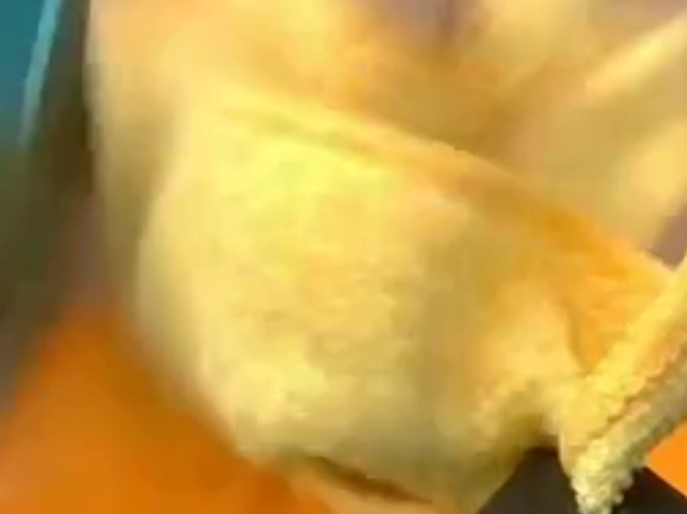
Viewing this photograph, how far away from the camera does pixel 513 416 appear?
0.110 meters

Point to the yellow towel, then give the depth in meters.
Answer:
[660,364], 0.090 meters

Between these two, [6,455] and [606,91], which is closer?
[6,455]

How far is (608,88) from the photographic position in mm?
304

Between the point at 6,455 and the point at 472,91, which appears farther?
the point at 472,91

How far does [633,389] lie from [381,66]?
0.680 ft

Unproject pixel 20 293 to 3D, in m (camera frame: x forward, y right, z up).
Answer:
(0.261, -0.086, -0.011)

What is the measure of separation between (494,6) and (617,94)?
0.055 meters

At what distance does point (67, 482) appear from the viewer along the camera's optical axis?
240mm

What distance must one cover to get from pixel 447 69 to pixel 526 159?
40 millimetres

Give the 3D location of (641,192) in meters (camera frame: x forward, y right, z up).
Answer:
(0.298, 0.103, 0.023)

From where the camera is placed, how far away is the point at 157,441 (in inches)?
9.60

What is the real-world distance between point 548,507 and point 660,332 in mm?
23

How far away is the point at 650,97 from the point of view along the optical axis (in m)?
0.310

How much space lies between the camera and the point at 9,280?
0.260 metres

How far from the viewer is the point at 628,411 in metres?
0.089

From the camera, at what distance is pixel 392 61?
288 millimetres
